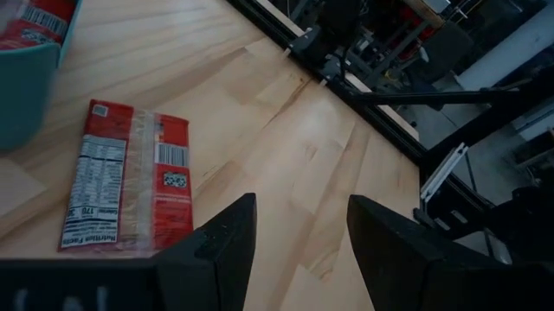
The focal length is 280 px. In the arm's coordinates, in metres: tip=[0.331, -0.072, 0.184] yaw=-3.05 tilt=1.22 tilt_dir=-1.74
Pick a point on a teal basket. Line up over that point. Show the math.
Teal basket: pixel (29, 64)
Going straight down, the gripper lands: below the picture
Gap right in the picture ≈ -0.142 m
Gap up in the picture ≈ 0.099 m
Picture right, in the arm's axes = (cos(yaw), sin(yaw)) = (cos(-3.05), sin(-3.05)) = (-0.996, -0.091)
Picture up, in the arm's axes = (-sin(yaw), cos(yaw)) = (0.091, -0.996)
Move = gap right × picture right + gap up × picture up = -0.142 × (-0.996, -0.091) + 0.099 × (0.091, -0.996) = (0.150, -0.086) m
New position = tip + move = (0.331, -0.072) + (0.150, -0.086) = (0.481, -0.158) m
Distance to move = √(0.150² + (-0.086)²) = 0.173 m
Already lined up (within 0.02 m)? 0.173 ≥ 0.02, so no
